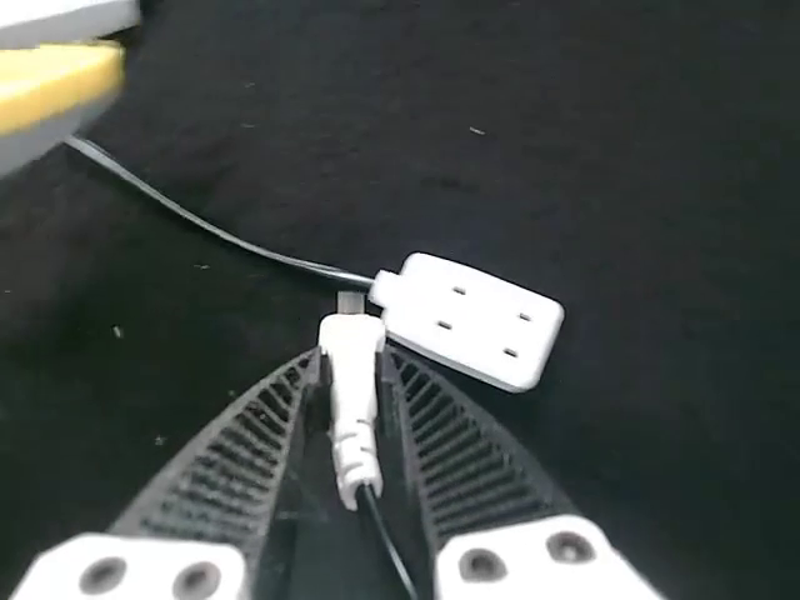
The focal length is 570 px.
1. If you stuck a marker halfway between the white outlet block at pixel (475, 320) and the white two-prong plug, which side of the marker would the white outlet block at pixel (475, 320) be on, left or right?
right
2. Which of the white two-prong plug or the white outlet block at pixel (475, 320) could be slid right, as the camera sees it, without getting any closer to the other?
the white outlet block
